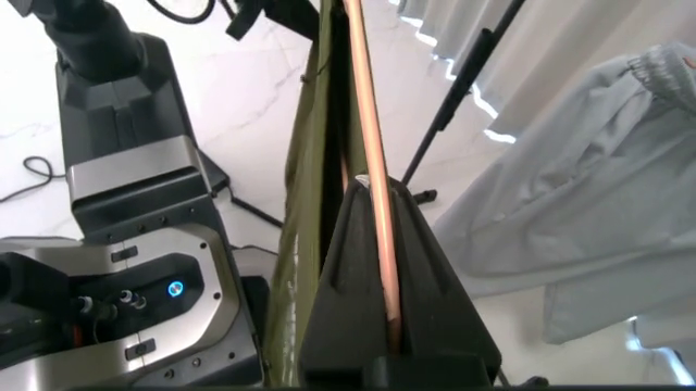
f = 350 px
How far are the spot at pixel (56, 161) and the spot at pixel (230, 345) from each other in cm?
It comes to 115.2 cm.

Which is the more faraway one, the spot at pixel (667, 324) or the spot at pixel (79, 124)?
Probably the spot at pixel (667, 324).

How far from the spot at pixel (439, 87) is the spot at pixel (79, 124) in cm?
approx 157.1 cm

